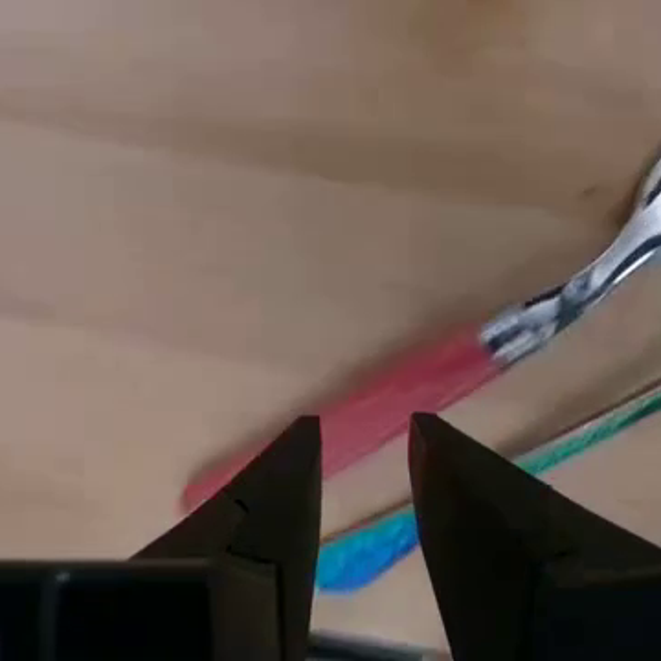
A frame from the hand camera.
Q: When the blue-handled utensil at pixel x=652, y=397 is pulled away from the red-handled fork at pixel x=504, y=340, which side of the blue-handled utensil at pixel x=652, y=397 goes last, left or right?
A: left
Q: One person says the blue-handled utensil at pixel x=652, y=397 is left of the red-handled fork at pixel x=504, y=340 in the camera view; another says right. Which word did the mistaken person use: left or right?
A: left
